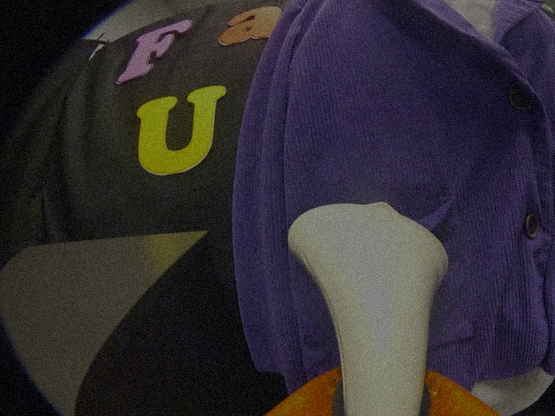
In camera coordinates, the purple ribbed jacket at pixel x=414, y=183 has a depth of 7 inches.
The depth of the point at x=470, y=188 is 6 inches.
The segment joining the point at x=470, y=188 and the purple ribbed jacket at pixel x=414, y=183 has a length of 2 inches.
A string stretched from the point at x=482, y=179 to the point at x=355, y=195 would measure 4 inches.
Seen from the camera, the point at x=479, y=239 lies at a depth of 6 inches.
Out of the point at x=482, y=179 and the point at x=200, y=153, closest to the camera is the point at x=482, y=179.
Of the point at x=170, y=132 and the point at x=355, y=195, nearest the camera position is the point at x=355, y=195.
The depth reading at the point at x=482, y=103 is 6 inches.
